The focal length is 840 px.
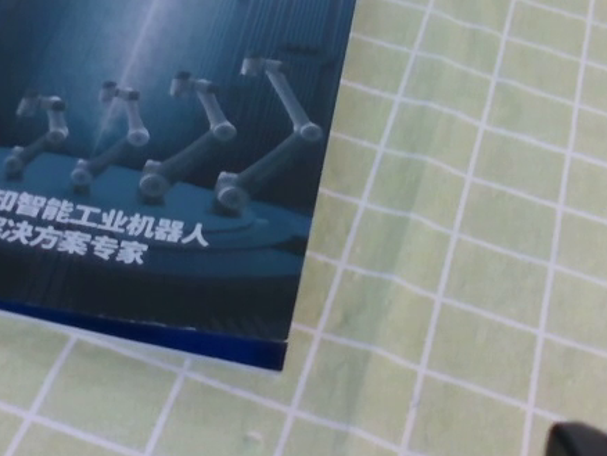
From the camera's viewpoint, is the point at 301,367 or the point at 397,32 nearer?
the point at 301,367

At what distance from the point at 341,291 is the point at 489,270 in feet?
0.257

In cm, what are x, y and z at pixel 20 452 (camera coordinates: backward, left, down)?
(-31.7, 10.8, 8.6)

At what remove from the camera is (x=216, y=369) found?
35.4cm

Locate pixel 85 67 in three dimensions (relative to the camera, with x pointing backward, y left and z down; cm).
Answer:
(-43.9, 11.4, -8.4)

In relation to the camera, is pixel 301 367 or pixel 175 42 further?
pixel 175 42

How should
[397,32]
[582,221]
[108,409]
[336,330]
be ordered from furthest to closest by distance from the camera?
[397,32]
[582,221]
[336,330]
[108,409]

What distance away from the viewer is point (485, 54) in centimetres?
51.5

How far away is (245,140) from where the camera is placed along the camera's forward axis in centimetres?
42.8

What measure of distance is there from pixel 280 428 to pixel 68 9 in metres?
0.263

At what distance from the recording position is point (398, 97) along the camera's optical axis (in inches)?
18.85

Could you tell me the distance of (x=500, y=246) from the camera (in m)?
0.427

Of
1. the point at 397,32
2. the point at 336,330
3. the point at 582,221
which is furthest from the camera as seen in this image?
the point at 397,32

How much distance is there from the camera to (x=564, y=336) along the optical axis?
0.402 metres

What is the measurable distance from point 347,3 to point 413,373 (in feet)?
0.782

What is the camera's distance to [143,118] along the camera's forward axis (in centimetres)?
42.4

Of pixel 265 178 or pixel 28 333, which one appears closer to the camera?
pixel 28 333

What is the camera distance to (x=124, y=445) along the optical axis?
32.7 cm

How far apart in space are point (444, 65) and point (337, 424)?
0.244 meters

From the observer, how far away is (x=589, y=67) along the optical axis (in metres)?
0.526

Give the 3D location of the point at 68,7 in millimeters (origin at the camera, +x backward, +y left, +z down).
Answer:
(-463, 129, -120)

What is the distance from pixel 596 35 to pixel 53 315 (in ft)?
1.257

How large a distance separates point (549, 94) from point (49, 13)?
0.288 m
